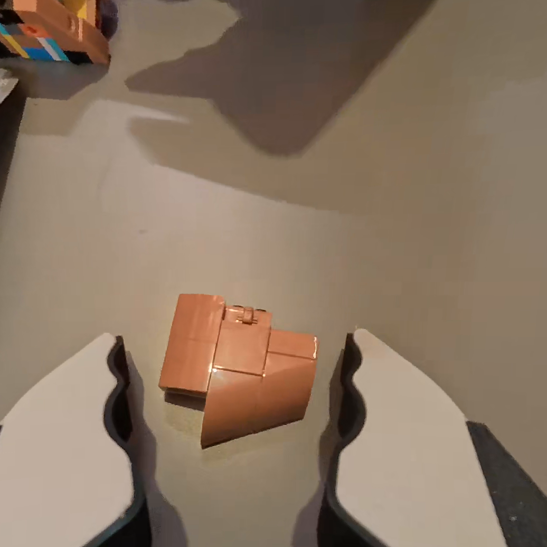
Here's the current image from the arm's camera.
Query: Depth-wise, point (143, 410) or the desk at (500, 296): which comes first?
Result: point (143, 410)
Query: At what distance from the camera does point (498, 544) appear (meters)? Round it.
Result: 0.06m
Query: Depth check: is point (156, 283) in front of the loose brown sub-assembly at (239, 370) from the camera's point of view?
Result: no
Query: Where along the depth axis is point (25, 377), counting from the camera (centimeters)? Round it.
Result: 14cm
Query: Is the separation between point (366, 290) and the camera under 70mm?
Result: no
